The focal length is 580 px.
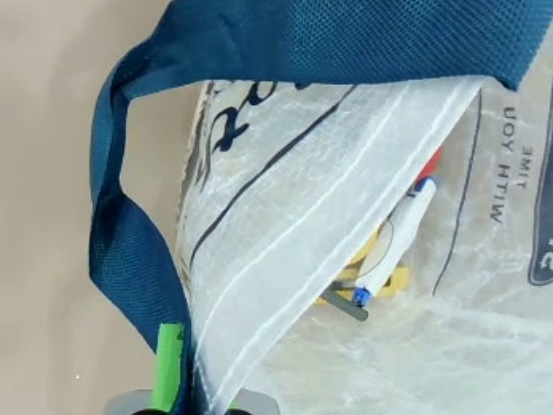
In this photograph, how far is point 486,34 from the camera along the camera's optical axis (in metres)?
0.097

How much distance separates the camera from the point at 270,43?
0.403 feet

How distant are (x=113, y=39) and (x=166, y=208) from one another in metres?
0.116

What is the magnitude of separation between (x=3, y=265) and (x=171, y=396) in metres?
0.274

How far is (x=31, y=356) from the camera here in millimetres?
355

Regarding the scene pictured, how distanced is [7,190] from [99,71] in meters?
0.096

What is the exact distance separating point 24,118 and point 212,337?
0.880 ft

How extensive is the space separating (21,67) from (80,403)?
0.232 metres

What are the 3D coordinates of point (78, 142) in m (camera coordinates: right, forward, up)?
(-0.123, 0.346, 0.040)

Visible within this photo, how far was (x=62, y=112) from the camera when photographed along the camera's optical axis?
338mm

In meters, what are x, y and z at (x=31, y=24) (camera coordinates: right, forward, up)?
(-0.148, 0.320, 0.113)

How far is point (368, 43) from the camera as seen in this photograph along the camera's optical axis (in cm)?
11.0

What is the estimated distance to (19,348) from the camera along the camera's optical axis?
13.83 inches

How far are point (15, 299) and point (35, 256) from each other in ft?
0.107

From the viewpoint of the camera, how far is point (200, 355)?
116 millimetres

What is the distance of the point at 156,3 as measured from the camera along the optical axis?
350 millimetres

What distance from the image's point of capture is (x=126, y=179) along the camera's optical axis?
1.186ft

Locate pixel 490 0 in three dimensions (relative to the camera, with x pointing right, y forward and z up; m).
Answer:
(0.039, 0.095, 0.036)
